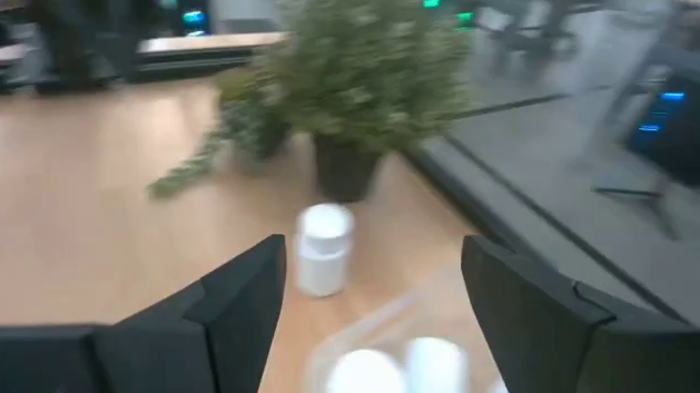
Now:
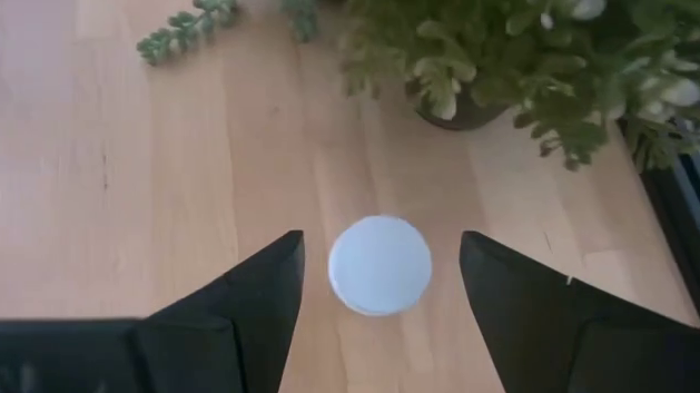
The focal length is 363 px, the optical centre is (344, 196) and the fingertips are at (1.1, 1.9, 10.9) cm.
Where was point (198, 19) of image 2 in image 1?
[186, 170]
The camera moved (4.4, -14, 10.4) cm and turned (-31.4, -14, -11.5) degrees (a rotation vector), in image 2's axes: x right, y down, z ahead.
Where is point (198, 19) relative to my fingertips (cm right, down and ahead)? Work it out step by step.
Match in image 1: (186, 170)
Lens distortion: small
Without the rotation = (186, 170) rotated by (31.4, 14, 11.5) degrees = (292, -81)
Shift in y = -81 - 19 = -100 px
Pixels from centre = -81 - 196 = -277 px
Depth = (focal length × move down - pixels from centre × move ahead) / shift = (363 × (-14) - (-277) × 10.4) / (-100) = (-5082 - (-2880.8)) / (-100) = -2201.2 / (-100) = 22.0 cm
Right of the camera ≈ -9.0 cm
Down from the camera ≈ -10.8 cm
Offset = (right, down, depth) - fingertips = (-9.0, -10.8, 22.0) - (1.1, 1.9, 10.9) = (-10.1, -12.7, 11.1) cm
Between the fingers? no
